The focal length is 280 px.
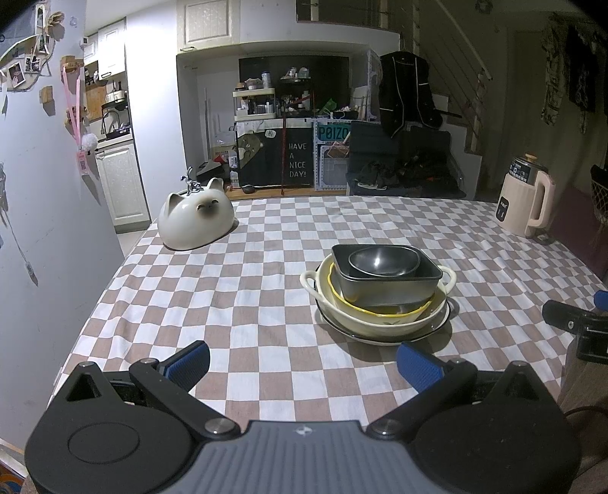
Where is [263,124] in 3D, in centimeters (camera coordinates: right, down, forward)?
(-31.6, -120.5, 198.4)

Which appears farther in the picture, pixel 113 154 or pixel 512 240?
pixel 113 154

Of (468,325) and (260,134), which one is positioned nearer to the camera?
(468,325)

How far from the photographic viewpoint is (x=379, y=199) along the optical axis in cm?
78.0

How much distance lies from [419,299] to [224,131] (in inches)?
99.93

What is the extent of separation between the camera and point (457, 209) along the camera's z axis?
75.7 centimetres

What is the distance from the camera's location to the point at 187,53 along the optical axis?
58.26 inches

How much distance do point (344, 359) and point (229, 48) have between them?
7.538 feet

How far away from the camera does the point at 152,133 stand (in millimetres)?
1799

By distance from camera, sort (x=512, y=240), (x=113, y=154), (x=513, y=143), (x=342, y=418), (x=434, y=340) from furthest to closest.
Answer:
1. (x=513, y=143)
2. (x=113, y=154)
3. (x=512, y=240)
4. (x=434, y=340)
5. (x=342, y=418)

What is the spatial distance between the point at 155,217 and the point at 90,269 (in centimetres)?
145.9

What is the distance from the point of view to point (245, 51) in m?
1.74

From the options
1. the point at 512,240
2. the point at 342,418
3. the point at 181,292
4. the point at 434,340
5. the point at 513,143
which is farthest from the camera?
the point at 513,143

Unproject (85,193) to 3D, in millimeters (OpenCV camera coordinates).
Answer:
(-908, -351, 886)

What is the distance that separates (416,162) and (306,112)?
0.95 m

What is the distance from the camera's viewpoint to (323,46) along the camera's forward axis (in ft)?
5.48

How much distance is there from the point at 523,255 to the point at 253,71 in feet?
7.89

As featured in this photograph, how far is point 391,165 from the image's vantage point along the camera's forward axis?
2.00m

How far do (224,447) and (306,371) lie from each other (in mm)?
292

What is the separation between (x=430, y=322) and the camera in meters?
0.34

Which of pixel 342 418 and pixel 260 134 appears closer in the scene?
pixel 342 418

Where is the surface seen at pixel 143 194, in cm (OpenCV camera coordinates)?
(-140.3, -72.3, 212.1)

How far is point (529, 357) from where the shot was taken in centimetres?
31.8
